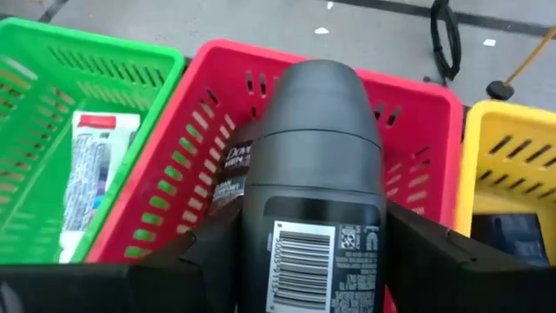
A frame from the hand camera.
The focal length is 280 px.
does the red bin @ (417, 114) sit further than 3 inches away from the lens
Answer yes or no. Yes
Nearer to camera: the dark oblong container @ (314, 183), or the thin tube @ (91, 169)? The dark oblong container
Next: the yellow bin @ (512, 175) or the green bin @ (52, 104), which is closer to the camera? The yellow bin
